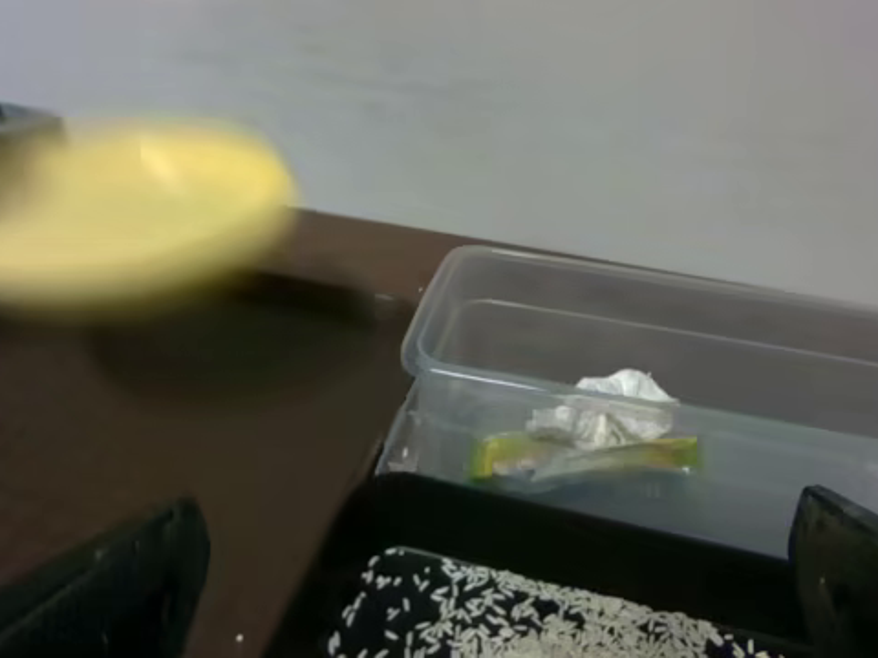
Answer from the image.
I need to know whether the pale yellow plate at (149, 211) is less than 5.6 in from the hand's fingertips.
no
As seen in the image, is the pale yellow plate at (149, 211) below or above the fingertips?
above
